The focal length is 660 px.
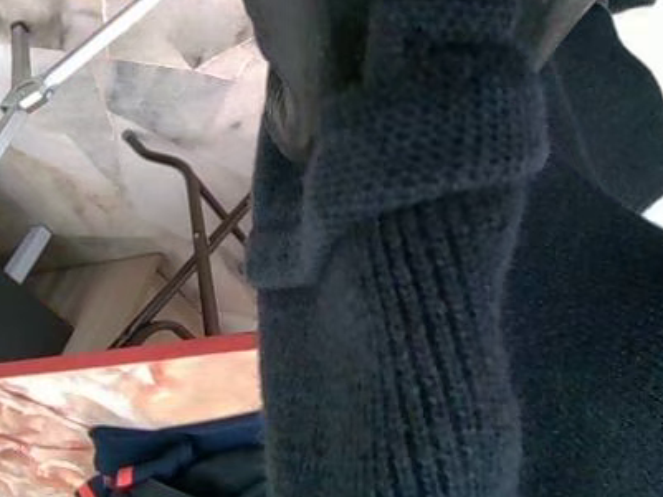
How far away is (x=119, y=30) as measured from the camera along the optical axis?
97.0 cm

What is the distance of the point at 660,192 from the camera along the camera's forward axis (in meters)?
0.171

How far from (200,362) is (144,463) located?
172mm

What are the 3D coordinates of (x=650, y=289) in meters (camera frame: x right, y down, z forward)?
(0.057, 0.007, 0.114)

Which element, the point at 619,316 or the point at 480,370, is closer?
the point at 480,370

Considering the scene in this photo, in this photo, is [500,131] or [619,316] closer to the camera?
[500,131]

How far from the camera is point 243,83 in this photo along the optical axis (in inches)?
47.12

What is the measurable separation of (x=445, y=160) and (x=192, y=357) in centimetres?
52.8

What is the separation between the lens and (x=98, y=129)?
1.374 metres

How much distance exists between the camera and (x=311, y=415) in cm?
7.4

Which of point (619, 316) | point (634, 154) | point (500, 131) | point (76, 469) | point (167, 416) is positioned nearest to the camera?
point (500, 131)

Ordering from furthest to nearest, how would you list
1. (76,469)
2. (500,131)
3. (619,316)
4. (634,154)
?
(76,469) > (634,154) > (619,316) > (500,131)

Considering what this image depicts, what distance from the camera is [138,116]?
51.96 inches

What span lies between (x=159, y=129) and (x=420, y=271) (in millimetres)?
1342

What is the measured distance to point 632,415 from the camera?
0.106 meters

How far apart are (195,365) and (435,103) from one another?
0.537 metres

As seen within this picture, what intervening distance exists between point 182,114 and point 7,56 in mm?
346

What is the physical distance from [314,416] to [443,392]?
1.8cm

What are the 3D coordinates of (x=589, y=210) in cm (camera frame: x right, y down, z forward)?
(4.9, -0.7, 12.2)

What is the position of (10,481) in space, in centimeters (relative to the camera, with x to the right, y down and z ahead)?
(-39.0, 28.3, 85.9)

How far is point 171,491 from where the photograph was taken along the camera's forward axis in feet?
2.154

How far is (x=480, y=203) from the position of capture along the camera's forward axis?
5.9cm
